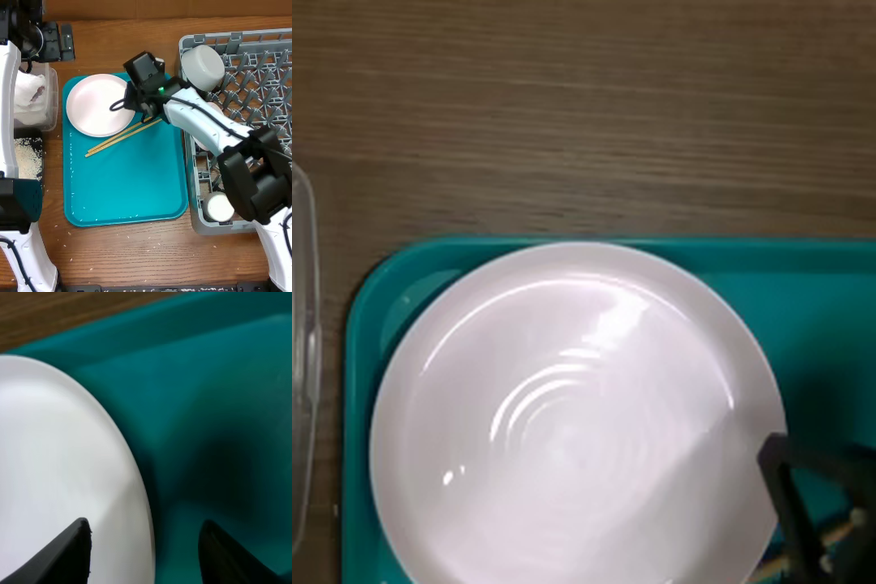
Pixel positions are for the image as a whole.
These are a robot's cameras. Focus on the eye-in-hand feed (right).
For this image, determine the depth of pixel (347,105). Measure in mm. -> Approximately 337 millimetres
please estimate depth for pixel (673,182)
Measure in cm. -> Approximately 37.5 centimetres
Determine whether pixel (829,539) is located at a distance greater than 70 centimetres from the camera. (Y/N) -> N
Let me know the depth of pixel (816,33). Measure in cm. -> Approximately 40.0 centimetres
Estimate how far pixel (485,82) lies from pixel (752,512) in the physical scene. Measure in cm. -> Approximately 23.5 centimetres
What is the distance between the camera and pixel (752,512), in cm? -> Approximately 35.3 centimetres
